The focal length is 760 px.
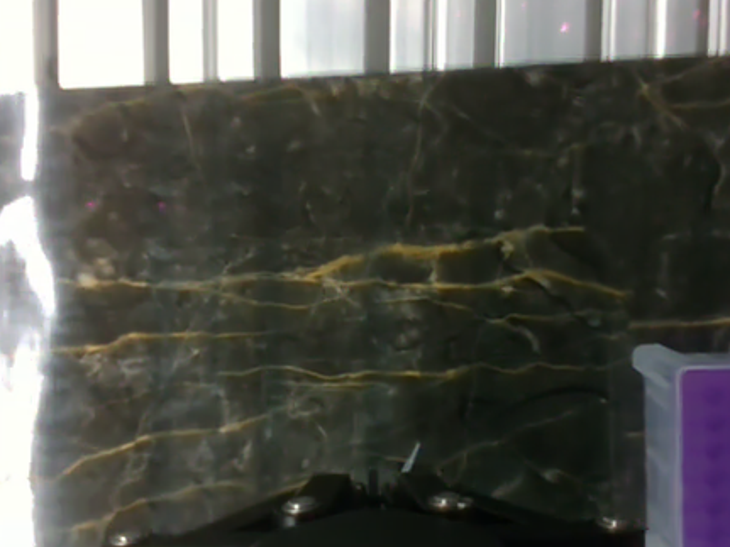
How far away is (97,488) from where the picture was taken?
0.931 feet

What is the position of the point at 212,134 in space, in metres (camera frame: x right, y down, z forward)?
(-0.054, -0.049, 0.274)

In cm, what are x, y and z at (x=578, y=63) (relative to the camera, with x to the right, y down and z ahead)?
(7.5, -7.4, 26.8)

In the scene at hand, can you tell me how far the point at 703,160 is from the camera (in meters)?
0.27

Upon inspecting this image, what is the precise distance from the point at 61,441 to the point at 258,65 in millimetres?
153

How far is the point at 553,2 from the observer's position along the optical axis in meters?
0.27

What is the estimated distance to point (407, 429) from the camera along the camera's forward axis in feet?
0.91

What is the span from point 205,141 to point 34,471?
135 millimetres

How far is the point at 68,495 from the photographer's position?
0.28 meters

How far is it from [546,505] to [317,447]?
8.6 cm

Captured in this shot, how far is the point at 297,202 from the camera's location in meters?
0.27

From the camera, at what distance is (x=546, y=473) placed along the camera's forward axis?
278mm

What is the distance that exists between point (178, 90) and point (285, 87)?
1.49 inches

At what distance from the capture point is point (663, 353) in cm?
25.6

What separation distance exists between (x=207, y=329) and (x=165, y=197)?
50 millimetres

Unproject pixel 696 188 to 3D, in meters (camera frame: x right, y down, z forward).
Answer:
(0.118, -0.030, 0.270)

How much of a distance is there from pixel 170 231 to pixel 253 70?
0.212 ft

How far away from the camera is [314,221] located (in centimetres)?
27.5
